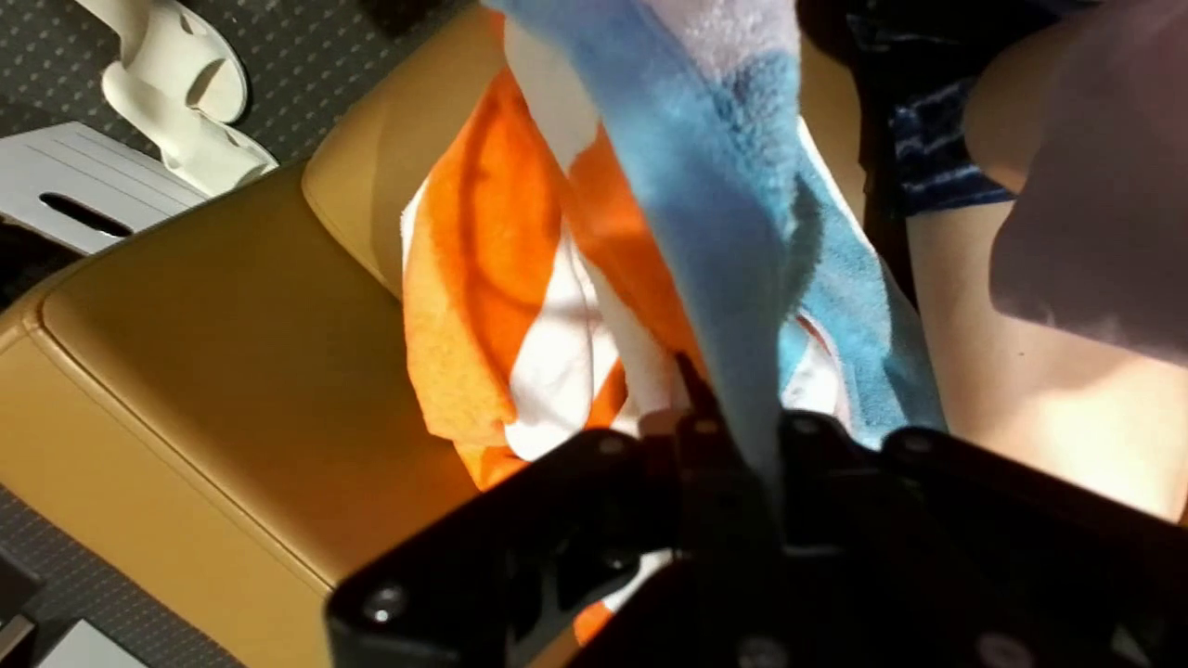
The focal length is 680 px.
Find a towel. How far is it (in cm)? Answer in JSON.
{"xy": [645, 147], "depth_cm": 14.5}
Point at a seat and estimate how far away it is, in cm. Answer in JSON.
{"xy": [220, 448], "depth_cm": 36.2}
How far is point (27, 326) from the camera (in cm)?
32.3
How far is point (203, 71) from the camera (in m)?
0.881
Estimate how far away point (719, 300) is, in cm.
14.3
